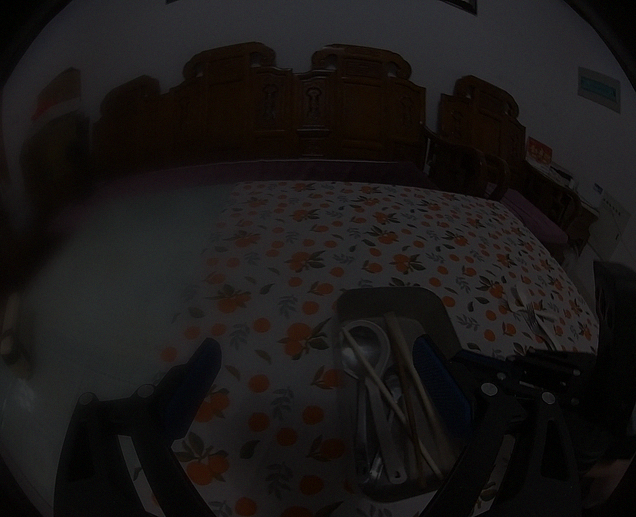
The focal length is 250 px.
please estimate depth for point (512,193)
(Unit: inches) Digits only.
41.3
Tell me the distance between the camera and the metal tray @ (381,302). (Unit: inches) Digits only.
10.7
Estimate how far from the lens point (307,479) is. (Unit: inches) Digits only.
6.1
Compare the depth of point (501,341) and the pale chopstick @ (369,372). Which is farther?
point (501,341)
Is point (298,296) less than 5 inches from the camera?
No
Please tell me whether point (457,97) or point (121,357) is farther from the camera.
point (457,97)
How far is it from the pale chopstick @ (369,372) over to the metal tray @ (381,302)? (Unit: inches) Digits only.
3.4
